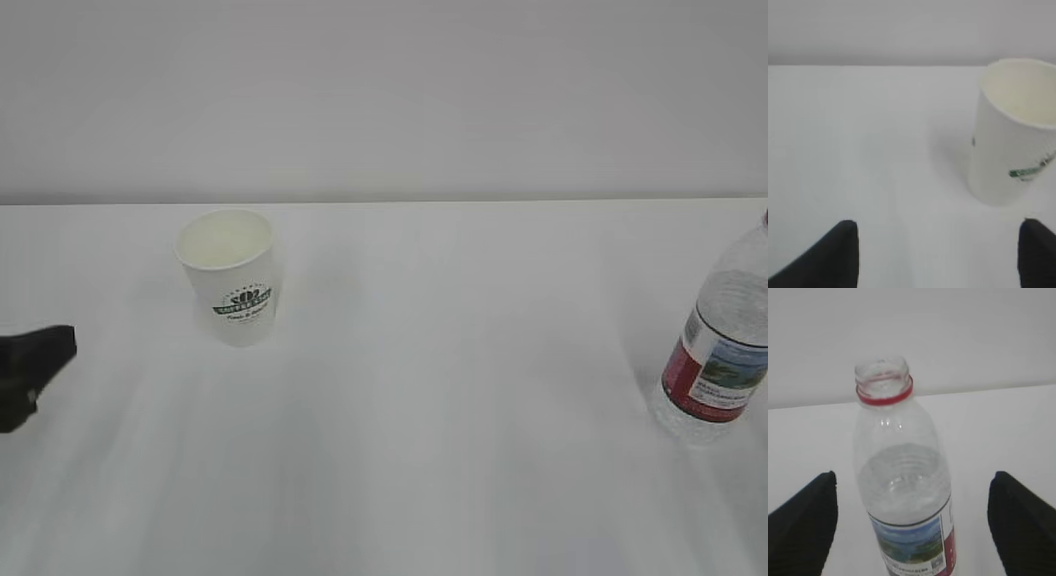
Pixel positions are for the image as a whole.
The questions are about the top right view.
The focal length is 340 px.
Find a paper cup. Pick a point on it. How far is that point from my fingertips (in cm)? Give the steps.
Where the fingertips would meet: at (938, 245), depth ≈ 12.0 cm
Paper cup: at (1022, 132), depth ≈ 23.2 cm
Ahead = object depth − fingertip depth = 23.2 − 12.0 = 11.2 cm
Right of the fingertips ≈ 5.9 cm
Down from the fingertips ≈ -4.7 cm
Straight-line distance = √(ahead² + right² + down²) = √(11.2² + 5.9² + (-4.7)²) = 13.5 cm
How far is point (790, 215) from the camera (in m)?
0.286
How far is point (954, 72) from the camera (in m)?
0.468
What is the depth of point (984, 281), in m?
0.265
